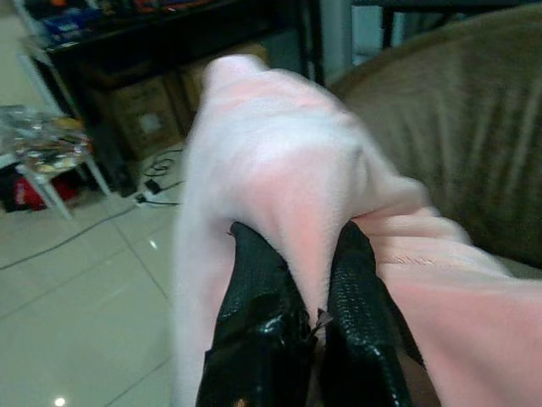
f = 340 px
Report the depth value at pixel x=69, y=142. Report lengths in centimeters. Round it.
Answer: 142 centimeters
Need depth of pixel x=362, y=72 from the camera. Report lengths in centimeters. Round it.
Answer: 59 centimeters
Check the photo: how much farther is pixel x=489, y=37 than pixel x=262, y=119? Report lengths in centimeters. Round it.
Answer: 42 centimeters
depth from camera for pixel x=253, y=207
Report lengths in centimeters. Round it.
Answer: 8 centimeters
Estimate the camera's range to pixel x=505, y=304. Report lengths in centimeters. Round it.
Answer: 8 centimeters
I want to know how far pixel x=507, y=56 is from the camera. Report lengths in centimeters. Round it.
Answer: 52 centimeters
